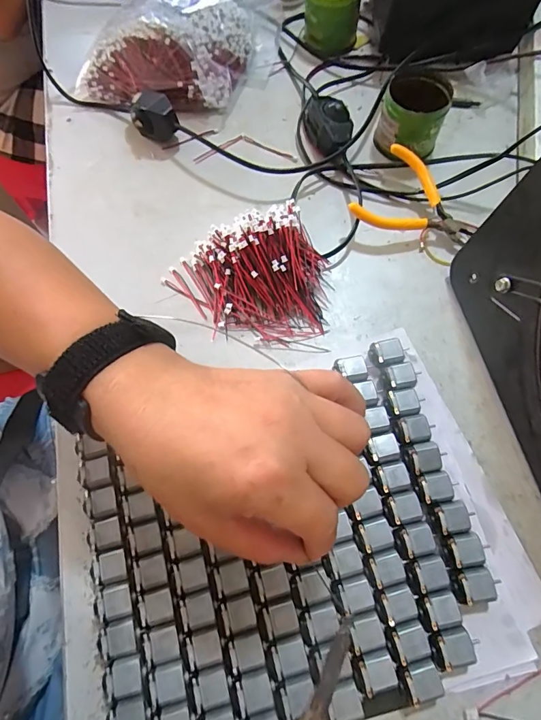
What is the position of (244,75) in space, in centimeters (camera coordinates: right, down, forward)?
(-2.6, -29.2, 42.4)

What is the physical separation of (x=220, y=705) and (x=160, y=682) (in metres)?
0.036

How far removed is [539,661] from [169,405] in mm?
266

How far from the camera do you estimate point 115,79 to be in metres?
0.403

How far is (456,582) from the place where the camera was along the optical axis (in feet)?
0.827

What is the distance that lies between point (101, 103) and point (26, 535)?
1.358ft

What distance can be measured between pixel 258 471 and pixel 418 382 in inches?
7.23

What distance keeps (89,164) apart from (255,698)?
1.472ft

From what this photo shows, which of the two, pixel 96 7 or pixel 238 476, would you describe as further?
pixel 96 7

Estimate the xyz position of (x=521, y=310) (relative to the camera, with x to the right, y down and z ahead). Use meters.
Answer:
(0.165, -0.032, 0.271)

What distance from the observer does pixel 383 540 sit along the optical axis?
0.846ft

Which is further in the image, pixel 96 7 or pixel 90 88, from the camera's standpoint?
pixel 96 7

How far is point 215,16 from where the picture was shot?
398mm

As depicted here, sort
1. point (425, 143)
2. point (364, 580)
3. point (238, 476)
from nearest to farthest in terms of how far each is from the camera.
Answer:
1. point (238, 476)
2. point (364, 580)
3. point (425, 143)

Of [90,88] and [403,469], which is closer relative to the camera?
[403,469]

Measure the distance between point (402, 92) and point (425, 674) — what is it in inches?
17.08

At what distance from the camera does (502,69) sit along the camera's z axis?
42.6cm

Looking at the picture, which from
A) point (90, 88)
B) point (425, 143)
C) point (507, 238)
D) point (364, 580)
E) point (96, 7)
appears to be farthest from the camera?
point (96, 7)

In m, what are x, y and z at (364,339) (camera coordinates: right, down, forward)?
(0.074, -0.016, 0.324)

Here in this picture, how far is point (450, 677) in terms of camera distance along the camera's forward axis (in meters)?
0.242

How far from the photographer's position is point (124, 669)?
0.771 ft

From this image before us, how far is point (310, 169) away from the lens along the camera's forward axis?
1.194 ft

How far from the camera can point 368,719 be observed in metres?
0.237
